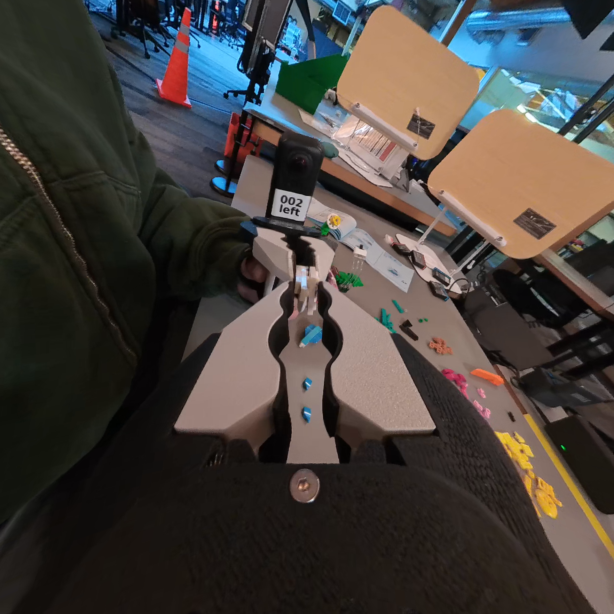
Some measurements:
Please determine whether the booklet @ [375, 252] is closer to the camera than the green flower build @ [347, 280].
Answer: Nope
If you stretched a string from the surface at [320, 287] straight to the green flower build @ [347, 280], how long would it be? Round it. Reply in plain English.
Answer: Estimated: 29cm.
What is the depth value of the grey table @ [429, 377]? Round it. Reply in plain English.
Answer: It's about 8cm away.
